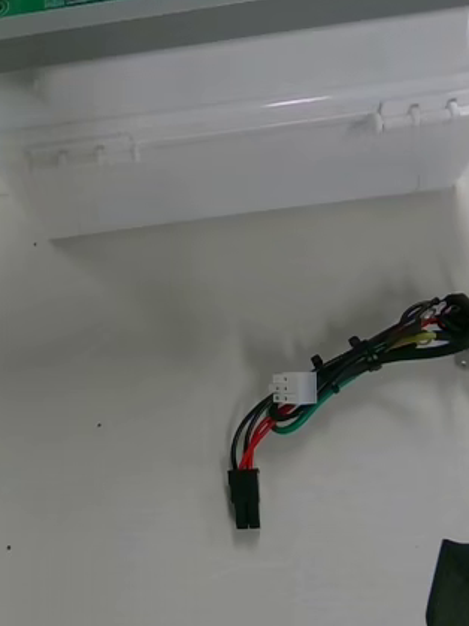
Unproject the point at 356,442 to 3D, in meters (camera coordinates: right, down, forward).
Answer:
(0.057, 0.061, 0.288)

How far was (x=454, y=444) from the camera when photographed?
28.8cm

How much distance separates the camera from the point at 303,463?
0.285 m

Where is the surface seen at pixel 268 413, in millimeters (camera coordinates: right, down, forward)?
(15, 47, 283)

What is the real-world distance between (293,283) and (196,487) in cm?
11.6

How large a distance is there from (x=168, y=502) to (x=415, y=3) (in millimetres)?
227

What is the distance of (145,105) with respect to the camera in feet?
0.729

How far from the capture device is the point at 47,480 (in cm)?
27.9

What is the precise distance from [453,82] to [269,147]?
0.077 meters

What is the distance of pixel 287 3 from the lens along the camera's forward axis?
0.184 m

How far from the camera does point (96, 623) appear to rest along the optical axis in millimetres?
259

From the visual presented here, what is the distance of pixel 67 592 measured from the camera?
26.3cm

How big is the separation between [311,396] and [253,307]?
66 mm

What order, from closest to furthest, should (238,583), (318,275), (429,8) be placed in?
(429,8) → (238,583) → (318,275)

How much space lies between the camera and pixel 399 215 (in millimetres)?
332

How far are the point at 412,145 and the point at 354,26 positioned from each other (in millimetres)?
87

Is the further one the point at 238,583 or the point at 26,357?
the point at 26,357

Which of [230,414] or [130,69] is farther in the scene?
[230,414]

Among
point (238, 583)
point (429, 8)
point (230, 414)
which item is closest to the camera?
point (429, 8)

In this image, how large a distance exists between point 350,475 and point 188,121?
176 millimetres

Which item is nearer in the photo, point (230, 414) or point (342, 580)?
point (342, 580)

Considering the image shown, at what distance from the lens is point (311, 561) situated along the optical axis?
0.270 m

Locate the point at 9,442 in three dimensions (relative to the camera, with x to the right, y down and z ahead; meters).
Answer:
(-0.111, 0.064, 0.285)
